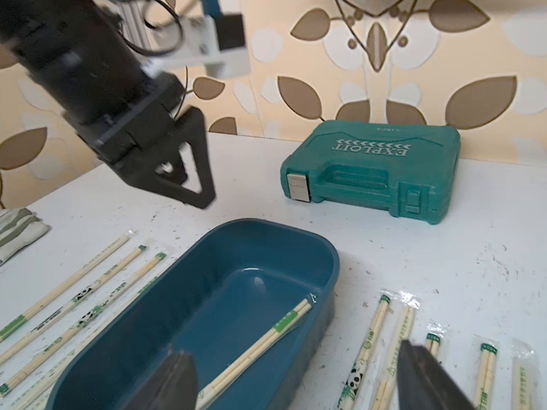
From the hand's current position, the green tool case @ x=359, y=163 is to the right.
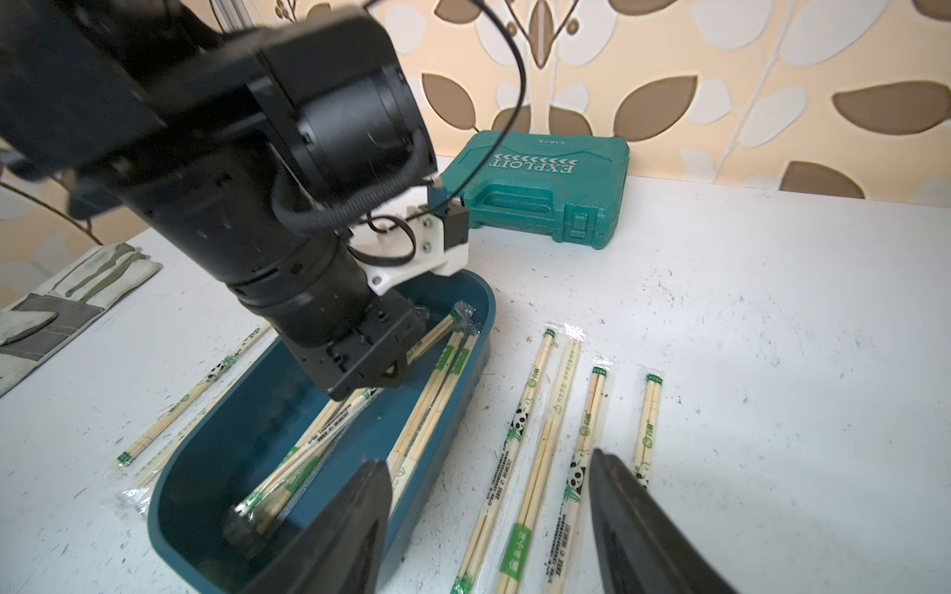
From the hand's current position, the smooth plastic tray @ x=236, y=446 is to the left.
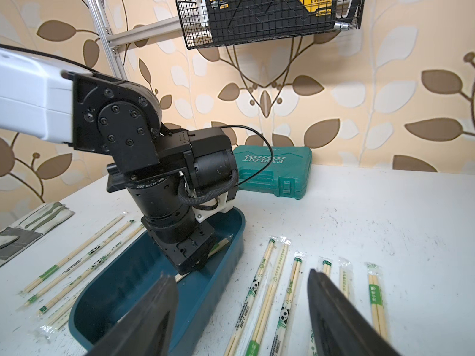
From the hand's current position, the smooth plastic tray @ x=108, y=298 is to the left.
